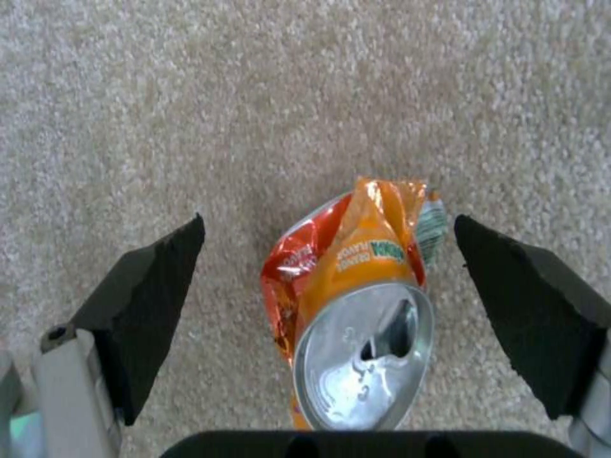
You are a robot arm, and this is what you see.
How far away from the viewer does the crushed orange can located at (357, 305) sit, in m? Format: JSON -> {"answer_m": 0.104}
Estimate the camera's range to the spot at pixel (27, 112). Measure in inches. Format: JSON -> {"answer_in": 7.6}
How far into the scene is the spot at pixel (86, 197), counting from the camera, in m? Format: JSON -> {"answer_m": 0.182}
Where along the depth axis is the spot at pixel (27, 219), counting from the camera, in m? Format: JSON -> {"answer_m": 0.188}
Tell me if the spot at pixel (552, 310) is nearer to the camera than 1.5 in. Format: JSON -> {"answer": false}
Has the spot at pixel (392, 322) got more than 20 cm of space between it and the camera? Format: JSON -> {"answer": false}
